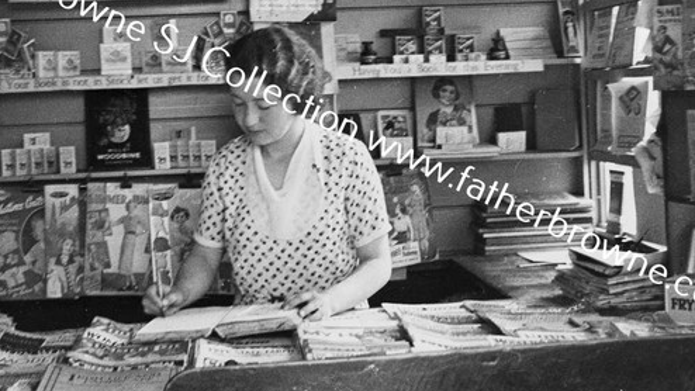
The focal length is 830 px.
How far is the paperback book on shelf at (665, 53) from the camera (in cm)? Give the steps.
Edges: (666, 5), (668, 90)
Actual span ~ 22.5 cm
Apparent span = sqrt((668 - 666)**2 + (90 - 5)**2) = 85 px
Depth = focal length * actual span / apparent span = 830 * 22.5 / 85 = 219.7 cm
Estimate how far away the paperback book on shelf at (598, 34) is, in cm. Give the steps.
Edges: (603, 9), (595, 68)
Actual span ~ 22.8 cm
Apparent span = sqrt((603 - 595)**2 + (68 - 9)**2) = 60 px
Depth = focal length * actual span / apparent span = 830 * 22.8 / 60 = 315.4 cm
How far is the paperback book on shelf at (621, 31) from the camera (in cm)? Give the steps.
Edges: (629, 3), (619, 67)
Actual span ~ 23.1 cm
Apparent span = sqrt((629 - 619)**2 + (67 - 3)**2) = 65 px
Depth = focal length * actual span / apparent span = 830 * 23.1 / 65 = 295.0 cm
